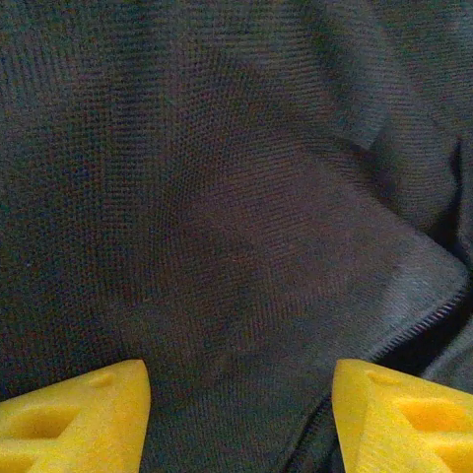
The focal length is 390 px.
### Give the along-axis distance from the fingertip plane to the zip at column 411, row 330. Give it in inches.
1.1 in along the approach axis.

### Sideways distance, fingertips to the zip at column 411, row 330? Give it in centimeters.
Something like 5.4 cm to the right.

